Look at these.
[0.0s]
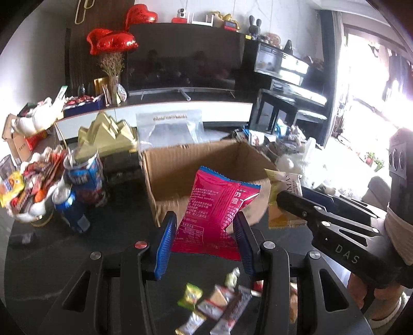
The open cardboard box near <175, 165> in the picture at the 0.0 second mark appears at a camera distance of 33.8 centimetres.
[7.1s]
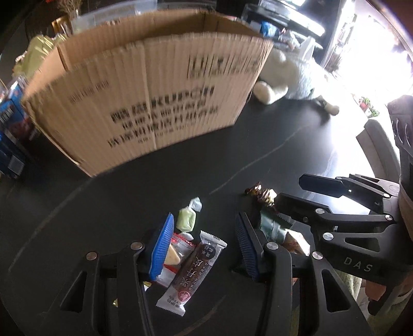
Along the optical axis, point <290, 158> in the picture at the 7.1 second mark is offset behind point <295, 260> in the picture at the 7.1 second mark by 17.9 centimetres.
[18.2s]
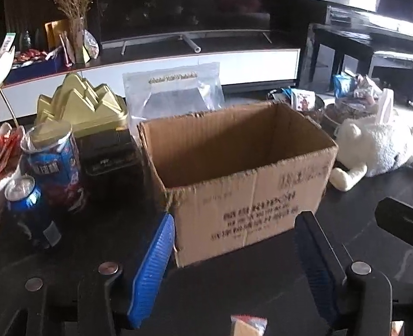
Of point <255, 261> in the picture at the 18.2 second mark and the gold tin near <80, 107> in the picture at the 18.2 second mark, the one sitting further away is the gold tin near <80, 107> in the picture at the 18.2 second mark.
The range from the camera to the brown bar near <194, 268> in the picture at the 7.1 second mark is 14.9 centimetres.
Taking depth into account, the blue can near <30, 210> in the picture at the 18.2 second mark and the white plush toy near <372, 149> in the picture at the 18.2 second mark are 60.1 centimetres apart.
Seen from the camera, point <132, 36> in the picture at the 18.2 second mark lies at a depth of 147.8 centimetres.
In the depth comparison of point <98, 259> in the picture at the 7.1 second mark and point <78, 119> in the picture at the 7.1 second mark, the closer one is point <98, 259> in the picture at the 7.1 second mark.
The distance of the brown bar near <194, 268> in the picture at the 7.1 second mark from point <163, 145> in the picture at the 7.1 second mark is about 15.7 centimetres.
